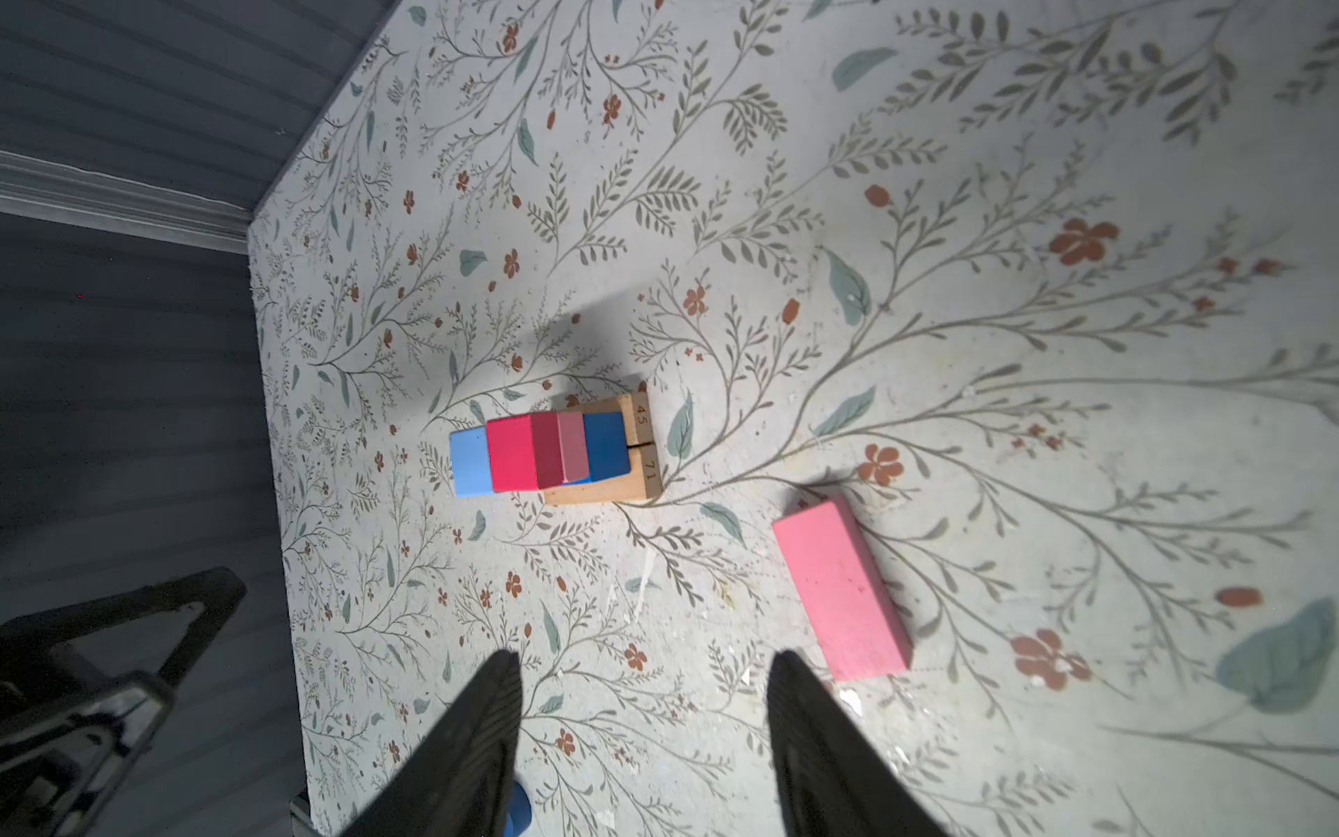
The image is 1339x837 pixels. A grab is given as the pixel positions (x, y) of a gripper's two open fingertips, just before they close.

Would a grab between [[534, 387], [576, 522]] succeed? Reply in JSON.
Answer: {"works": true}

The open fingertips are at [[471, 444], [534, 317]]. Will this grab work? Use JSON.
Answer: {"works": false, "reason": "slips"}

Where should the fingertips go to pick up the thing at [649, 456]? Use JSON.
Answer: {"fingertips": [[509, 509], [587, 386]]}

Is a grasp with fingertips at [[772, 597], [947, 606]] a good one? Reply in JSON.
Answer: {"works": true}

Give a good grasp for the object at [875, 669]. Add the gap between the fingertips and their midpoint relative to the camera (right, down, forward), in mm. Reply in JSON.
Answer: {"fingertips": [[785, 595], [907, 564]], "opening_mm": 52, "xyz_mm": [79, 65, 189]}

